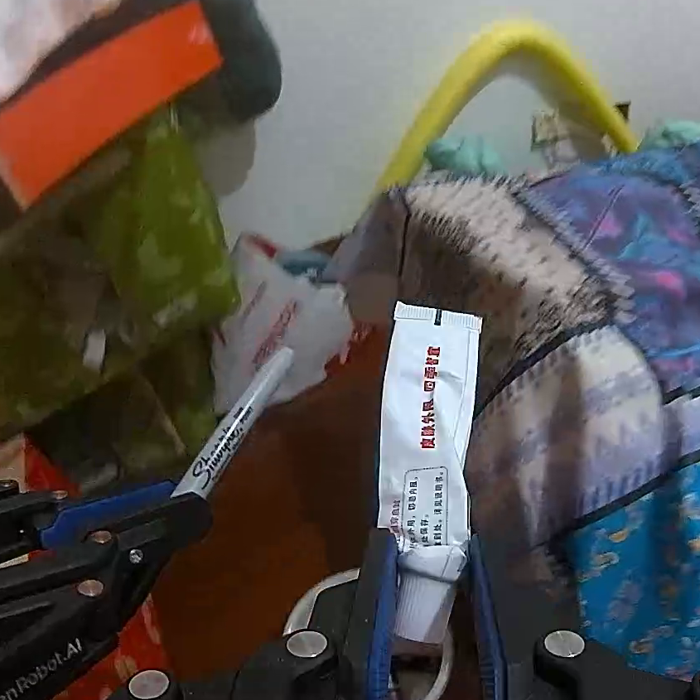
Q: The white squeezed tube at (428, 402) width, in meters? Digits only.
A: 0.02
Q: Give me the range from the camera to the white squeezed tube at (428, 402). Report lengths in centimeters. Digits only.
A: 15
